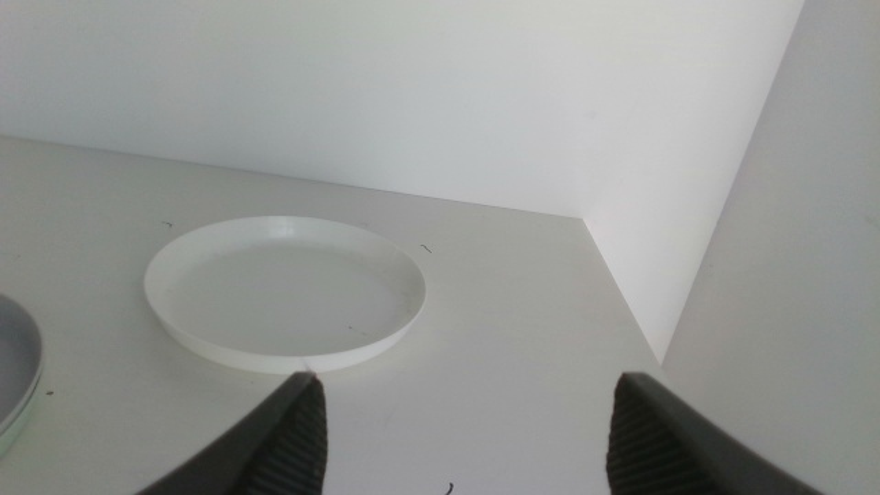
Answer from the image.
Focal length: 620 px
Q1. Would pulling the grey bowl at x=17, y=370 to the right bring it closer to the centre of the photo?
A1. yes

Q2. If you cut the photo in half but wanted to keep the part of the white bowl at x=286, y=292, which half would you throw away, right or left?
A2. right

